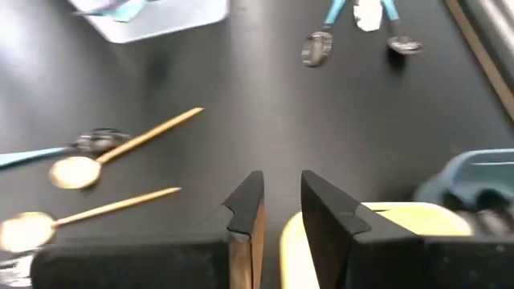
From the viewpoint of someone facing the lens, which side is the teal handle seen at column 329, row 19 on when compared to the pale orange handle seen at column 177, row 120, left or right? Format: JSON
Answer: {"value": "left"}
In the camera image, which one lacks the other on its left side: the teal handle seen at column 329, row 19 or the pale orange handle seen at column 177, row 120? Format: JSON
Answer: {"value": "the pale orange handle"}
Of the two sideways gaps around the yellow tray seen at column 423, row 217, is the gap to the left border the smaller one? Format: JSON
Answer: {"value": "no"}
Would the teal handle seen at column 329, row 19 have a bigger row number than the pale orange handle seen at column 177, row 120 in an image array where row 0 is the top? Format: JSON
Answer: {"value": "no"}
